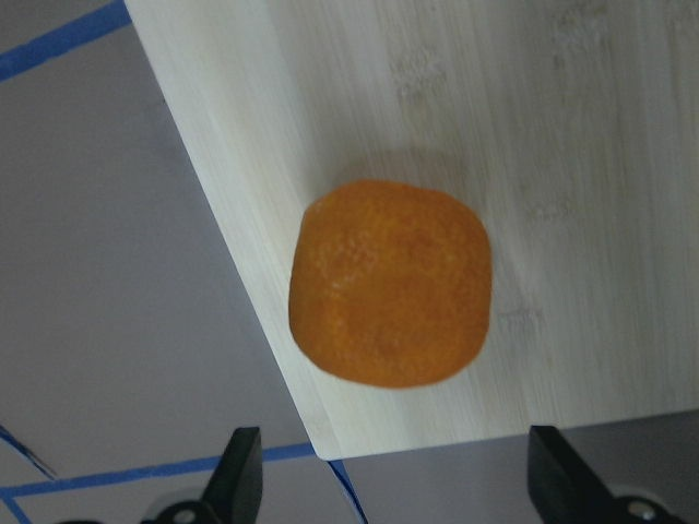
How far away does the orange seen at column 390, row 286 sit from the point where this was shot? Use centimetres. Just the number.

15.0

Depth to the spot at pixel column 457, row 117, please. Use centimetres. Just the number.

19.6

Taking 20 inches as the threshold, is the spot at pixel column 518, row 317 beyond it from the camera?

No.

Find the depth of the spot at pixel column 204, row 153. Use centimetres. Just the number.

21.6

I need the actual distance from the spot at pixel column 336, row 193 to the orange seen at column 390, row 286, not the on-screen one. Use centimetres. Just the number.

4.4

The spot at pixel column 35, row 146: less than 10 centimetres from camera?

No.

